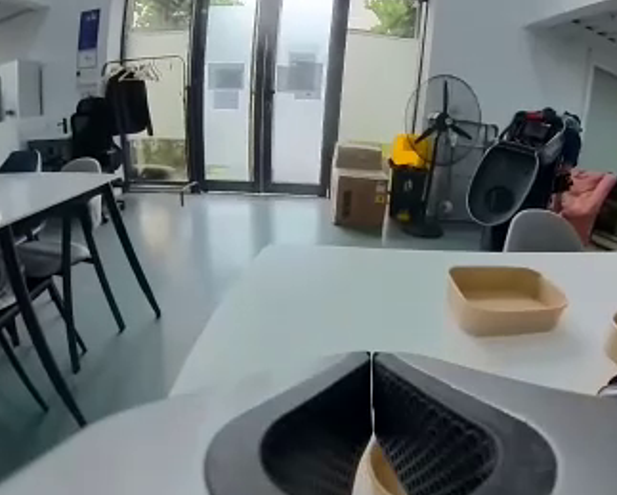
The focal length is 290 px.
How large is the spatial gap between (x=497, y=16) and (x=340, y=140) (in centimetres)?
238.3

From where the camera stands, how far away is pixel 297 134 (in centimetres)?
322.9

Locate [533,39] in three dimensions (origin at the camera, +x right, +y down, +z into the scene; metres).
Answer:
(2.548, -2.445, 2.161)

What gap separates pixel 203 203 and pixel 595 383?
11.220 ft

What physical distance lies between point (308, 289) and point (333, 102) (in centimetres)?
308.5

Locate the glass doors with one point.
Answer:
(249,85)

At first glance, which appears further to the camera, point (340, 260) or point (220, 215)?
point (220, 215)

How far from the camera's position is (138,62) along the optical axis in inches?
105.69

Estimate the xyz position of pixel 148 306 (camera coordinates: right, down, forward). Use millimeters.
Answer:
(-911, 343, 1606)

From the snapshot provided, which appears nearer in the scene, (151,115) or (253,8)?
(253,8)

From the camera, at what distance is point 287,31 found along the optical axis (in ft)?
8.904

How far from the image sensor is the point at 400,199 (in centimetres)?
290.5

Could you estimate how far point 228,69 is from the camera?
293.7 cm

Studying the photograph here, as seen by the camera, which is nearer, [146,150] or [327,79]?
[327,79]

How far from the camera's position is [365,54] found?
9.082ft

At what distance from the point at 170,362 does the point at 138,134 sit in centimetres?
315.0

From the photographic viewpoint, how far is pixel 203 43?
2811 millimetres

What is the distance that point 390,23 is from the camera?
2587 millimetres
